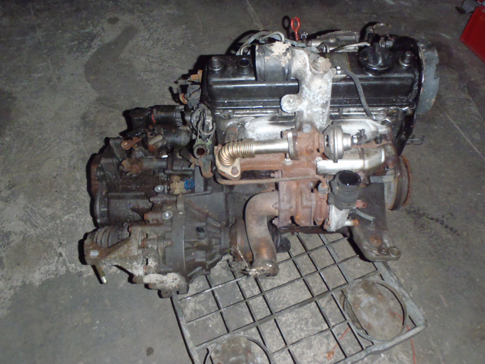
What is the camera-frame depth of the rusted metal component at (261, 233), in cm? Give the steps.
Opposite edges: (261, 192), (261, 275)
Physical span across the view ≈ 19.0 cm
Span in pixels = 275 − 192 = 83 px
Focal length ≈ 390 px
Distance = focal length × physical span / span in pixels = 390 × 19.0 / 83 = 89.3 cm
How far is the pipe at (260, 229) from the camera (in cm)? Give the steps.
Opposite edges: (262, 192), (261, 275)
Physical span across the view ≈ 19.0 cm
Span in pixels = √((262 − 261)² + (275 − 192)²) = 83 px
Distance = focal length × physical span / span in pixels = 390 × 19.0 / 83 = 89.3 cm
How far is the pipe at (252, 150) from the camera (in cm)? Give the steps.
Opposite edges: (218, 156), (287, 141)
Physical span across the view ≈ 14.3 cm
Span in pixels = √((287 − 218)² + (156 − 141)²) = 71 px
Distance = focal length × physical span / span in pixels = 390 × 14.3 / 71 = 78.5 cm
